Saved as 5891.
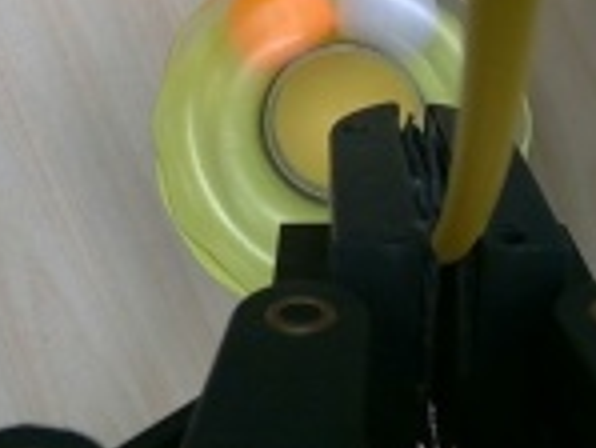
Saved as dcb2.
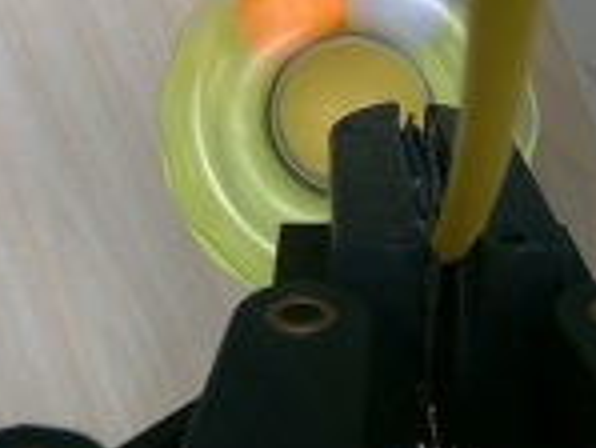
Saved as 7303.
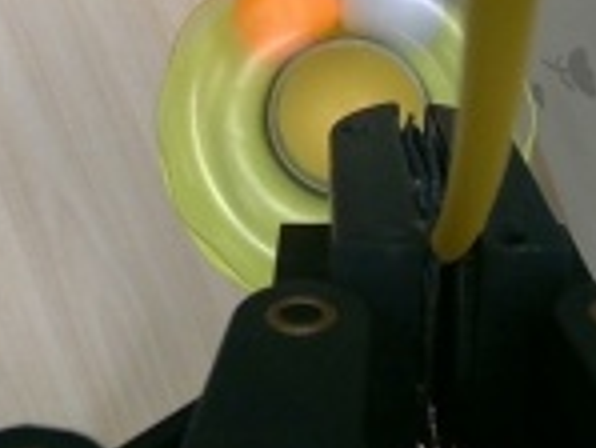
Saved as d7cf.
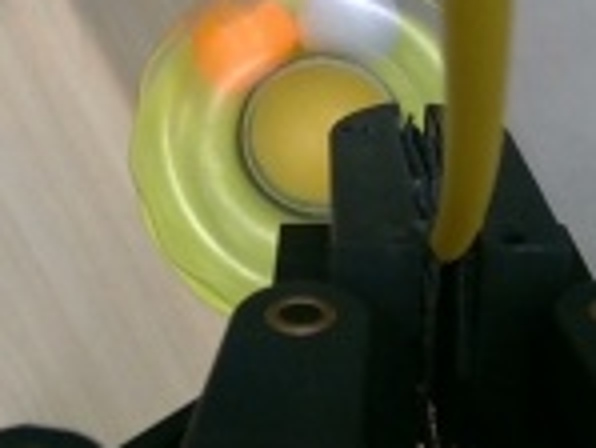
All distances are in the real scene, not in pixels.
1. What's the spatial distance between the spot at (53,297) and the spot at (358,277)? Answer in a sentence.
The 3D distance between the spot at (53,297) and the spot at (358,277) comes to 15.2 inches.
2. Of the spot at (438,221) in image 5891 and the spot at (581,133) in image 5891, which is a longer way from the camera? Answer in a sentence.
Of the spot at (438,221) in image 5891 and the spot at (581,133) in image 5891, the one with the larger depth is the spot at (581,133) in image 5891.
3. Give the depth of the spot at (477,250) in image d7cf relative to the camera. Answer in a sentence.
From the lens, the spot at (477,250) in image d7cf is about 3.3 inches away.
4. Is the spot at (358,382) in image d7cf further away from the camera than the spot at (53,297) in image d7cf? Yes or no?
No
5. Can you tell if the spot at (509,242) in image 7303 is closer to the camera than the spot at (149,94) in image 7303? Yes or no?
Yes
